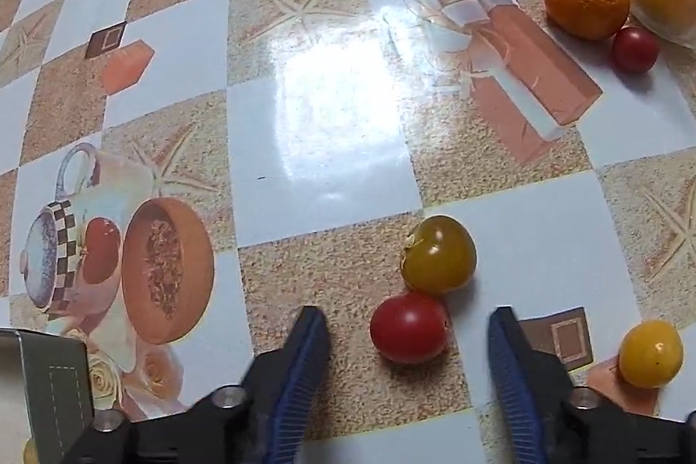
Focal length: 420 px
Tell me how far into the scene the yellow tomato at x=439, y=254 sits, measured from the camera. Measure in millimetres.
114 mm
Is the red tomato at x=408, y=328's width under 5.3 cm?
Yes
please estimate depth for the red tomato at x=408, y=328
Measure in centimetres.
10.9 cm
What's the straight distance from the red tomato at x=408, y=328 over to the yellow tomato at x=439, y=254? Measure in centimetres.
2.1 cm
